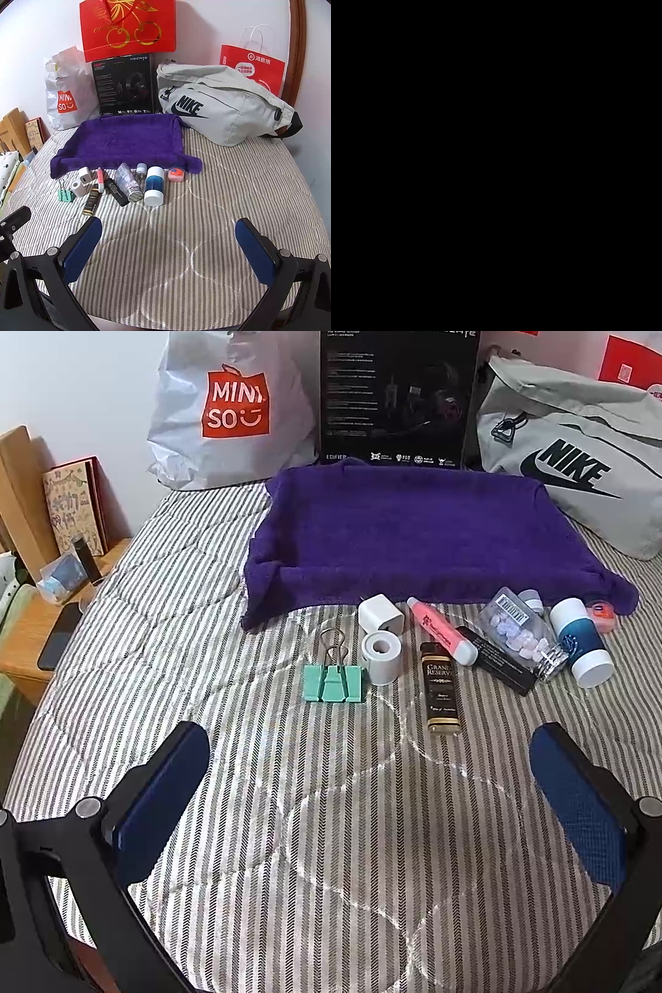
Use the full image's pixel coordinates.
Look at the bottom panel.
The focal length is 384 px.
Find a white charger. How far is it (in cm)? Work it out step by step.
Position in the image: (381, 615)
Endpoints: (357, 614), (404, 616)
Size in pixels = sqrt((404 - 357)^2 + (616 - 614)^2) = 47 px
True size ≈ 3.7 cm
Distance from the camera = focal length * true size / size in pixels = 384 * 3.7 / 47 = 30.2 cm
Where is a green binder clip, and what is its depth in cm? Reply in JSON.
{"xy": [332, 682], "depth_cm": 27.2}
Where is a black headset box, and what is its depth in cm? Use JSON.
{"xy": [398, 392], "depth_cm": 45.4}
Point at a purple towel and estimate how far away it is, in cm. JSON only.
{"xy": [414, 532], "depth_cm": 41.5}
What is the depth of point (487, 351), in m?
0.453
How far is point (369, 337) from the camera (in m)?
0.397
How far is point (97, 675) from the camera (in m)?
0.273
